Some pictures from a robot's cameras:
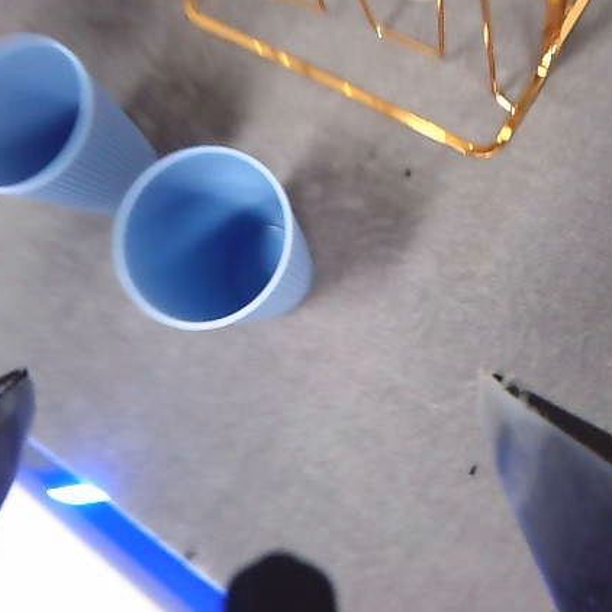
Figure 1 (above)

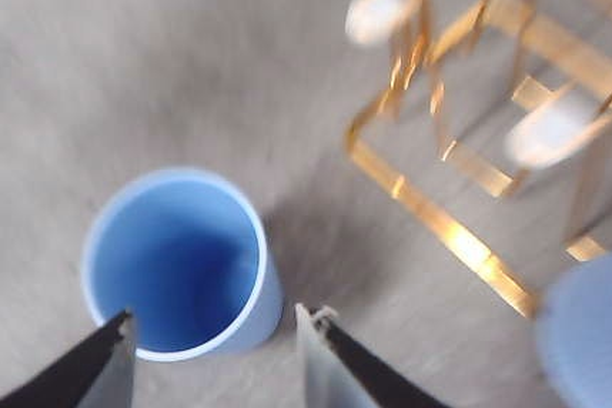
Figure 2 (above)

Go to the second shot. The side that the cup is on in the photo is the right.
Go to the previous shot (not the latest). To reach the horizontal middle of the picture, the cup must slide right.
